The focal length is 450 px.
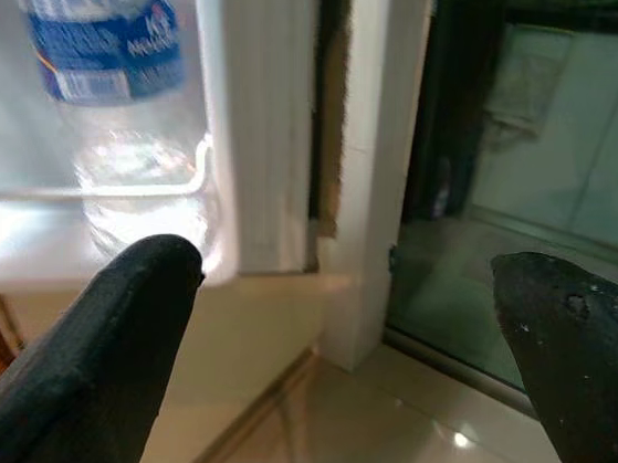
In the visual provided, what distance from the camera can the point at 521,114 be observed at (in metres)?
0.997

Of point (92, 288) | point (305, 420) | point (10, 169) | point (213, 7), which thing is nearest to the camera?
point (92, 288)

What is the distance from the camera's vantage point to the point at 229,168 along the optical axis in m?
0.211

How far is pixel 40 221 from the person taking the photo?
0.763ft

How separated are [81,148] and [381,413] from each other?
0.825 meters

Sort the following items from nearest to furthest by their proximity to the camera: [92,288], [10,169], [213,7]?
[92,288] < [213,7] < [10,169]

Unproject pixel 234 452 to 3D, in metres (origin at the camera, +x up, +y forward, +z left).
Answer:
(-0.409, 0.830, 0.137)

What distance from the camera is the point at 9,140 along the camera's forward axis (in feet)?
0.764

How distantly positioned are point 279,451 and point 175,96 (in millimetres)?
796

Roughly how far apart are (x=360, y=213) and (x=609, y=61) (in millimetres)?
608

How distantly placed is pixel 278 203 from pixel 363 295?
1.986 feet

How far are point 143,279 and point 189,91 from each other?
0.466 feet

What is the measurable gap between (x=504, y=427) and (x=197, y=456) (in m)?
0.581

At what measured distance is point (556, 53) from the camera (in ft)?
2.979

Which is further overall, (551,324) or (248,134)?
(248,134)

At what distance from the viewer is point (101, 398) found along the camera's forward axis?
0.199 feet

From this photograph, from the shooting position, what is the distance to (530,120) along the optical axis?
39.06 inches

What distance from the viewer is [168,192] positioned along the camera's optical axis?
20.9 cm

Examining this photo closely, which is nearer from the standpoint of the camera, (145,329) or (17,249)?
(145,329)

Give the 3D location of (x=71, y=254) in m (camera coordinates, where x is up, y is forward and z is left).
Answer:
(-0.012, 0.225, 0.120)

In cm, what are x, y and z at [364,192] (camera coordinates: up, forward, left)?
(6.4, 74.1, -9.2)

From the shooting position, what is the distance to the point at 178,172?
0.208 meters

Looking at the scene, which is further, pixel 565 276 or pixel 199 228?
pixel 199 228
